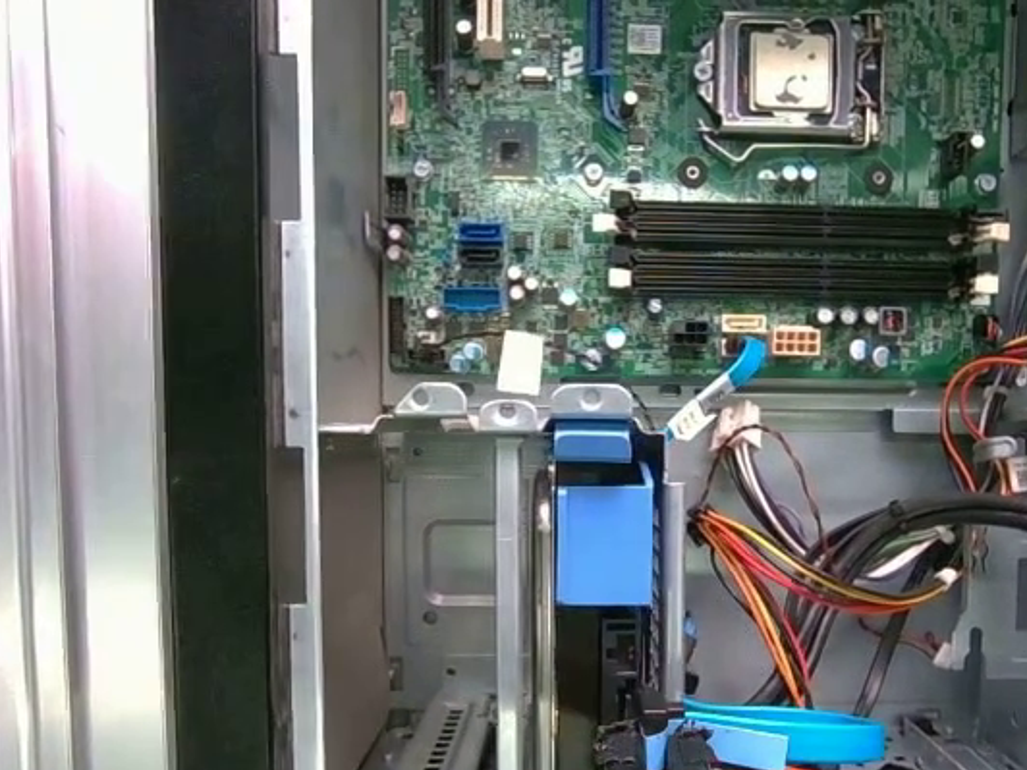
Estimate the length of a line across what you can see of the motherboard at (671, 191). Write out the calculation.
Physical span ≈ 24.3 cm
Opposite edges: (387, 191), (997, 191)
Span in pixels = 997 − 387 = 610 px
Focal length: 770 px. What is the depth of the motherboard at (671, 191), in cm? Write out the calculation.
Depth = focal length × physical span / span in pixels = 770 × 24.3 / 610 = 30.7 cm
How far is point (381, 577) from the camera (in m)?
0.312
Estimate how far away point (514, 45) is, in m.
0.297
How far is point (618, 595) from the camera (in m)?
0.168
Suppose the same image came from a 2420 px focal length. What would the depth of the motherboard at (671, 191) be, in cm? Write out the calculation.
Depth = focal length × physical span / span in pixels = 2420 × 24.3 / 610 = 96.4 cm
